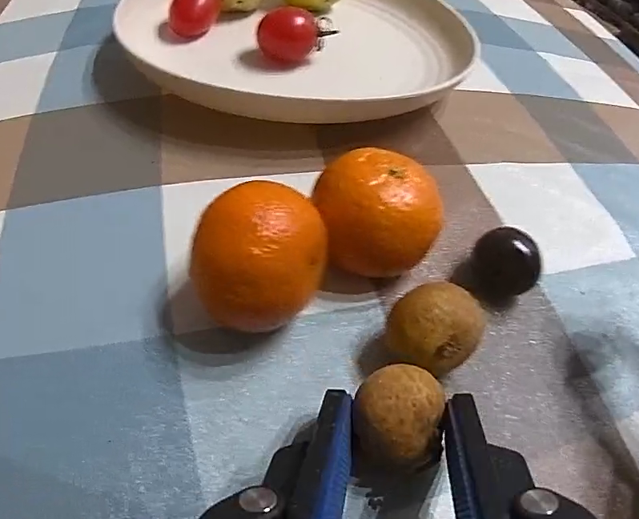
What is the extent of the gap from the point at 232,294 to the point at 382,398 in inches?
2.02

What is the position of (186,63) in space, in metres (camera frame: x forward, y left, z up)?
(0.259, 0.078, 0.111)

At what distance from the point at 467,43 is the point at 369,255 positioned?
0.617 ft

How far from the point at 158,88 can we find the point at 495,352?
21.2 centimetres

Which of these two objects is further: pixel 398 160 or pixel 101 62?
pixel 101 62

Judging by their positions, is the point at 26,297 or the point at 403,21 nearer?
the point at 26,297

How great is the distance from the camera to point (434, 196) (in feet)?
0.545

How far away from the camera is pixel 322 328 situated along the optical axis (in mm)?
168

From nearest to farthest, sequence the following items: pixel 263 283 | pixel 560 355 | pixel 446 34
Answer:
pixel 263 283 → pixel 560 355 → pixel 446 34

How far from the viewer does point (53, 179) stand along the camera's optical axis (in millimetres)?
196

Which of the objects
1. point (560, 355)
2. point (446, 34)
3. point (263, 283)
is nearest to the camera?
point (263, 283)

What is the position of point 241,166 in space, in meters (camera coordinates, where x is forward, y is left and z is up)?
(0.215, 0.035, 0.041)

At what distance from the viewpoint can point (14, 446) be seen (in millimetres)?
125

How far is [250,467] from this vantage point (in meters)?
0.134

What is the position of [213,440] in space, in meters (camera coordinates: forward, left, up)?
(0.138, 0.033, -0.053)

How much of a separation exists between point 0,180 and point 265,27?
15.9 centimetres

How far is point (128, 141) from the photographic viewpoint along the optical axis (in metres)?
0.216

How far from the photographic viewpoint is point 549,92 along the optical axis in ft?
1.024

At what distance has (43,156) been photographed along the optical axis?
20.4cm

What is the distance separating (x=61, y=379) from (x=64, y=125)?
0.138 m

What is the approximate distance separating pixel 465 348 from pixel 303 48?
0.188 m

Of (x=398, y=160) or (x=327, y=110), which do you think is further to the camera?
(x=327, y=110)

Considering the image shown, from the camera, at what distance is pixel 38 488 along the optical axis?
119 millimetres
